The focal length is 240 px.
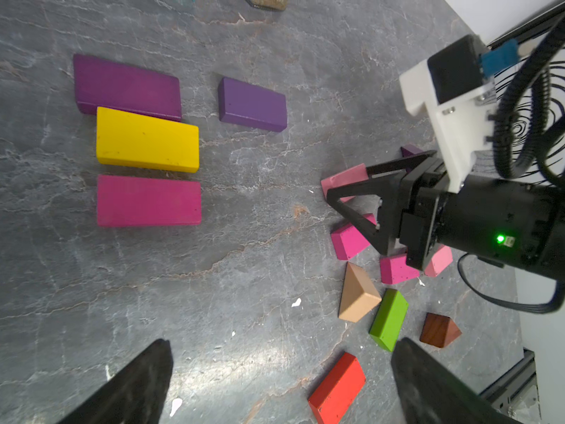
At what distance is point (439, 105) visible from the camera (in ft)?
0.517

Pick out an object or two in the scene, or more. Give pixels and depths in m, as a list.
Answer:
- purple brick (252, 104): 0.203 m
- plum brick (126, 86): 0.154 m
- magenta brick (148, 200): 0.154 m
- tan triangle (358, 294): 0.238 m
- yellow brick (147, 139): 0.157 m
- red brick (338, 385): 0.222 m

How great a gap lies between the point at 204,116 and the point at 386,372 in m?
0.328

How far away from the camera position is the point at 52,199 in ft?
0.456

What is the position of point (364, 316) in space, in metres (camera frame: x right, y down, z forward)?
(0.093, 0.112, 0.272)

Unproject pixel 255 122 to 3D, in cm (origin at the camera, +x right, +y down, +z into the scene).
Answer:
(-2.4, -7.3, 20.7)

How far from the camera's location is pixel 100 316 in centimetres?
14.5

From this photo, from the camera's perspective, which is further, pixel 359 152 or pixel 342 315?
pixel 359 152

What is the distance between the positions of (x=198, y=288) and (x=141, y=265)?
4.2 centimetres

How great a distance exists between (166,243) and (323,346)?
17.6 centimetres

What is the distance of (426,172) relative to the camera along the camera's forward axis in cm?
19.0

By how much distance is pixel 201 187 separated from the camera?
187 millimetres

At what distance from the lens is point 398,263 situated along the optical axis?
291 millimetres

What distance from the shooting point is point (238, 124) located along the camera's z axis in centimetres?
20.7

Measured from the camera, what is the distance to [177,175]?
17.8 cm

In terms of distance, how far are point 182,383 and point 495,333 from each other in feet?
1.917

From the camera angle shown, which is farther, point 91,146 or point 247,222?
point 247,222

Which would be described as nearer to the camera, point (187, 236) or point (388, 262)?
point (187, 236)
